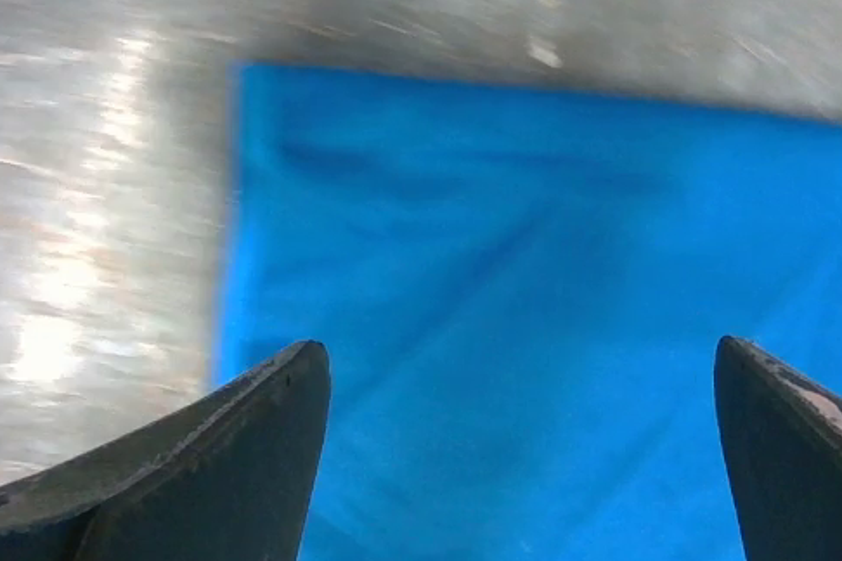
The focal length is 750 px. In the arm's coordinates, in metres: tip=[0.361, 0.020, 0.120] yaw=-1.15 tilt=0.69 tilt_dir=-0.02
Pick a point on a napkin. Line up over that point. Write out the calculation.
Napkin: at (683, 347)
Going straight down, the gripper lands at: (411, 235)
Gap right in the image ~ 0.108 m
Gap up in the image ~ -0.056 m
Image right, in the arm's axes = (cos(yaw), sin(yaw)) = (cos(-1.15), sin(-1.15)) = (0.408, -0.913)
Image up, in the arm's axes = (-sin(yaw), cos(yaw)) = (0.913, 0.408)
Move = gap right * image right + gap up * image up = 0.108 * (0.408, -0.913) + (-0.056) * (0.913, 0.408) = (-0.007, -0.121) m
Goal = tip + move = (0.361, 0.020) + (-0.007, -0.121) = (0.354, -0.101) m
Distance to move = sqrt((-0.007)**2 + (-0.121)**2) = 0.121 m
Lined up before the move (within 0.02 m)? 0.121 >= 0.02, so no
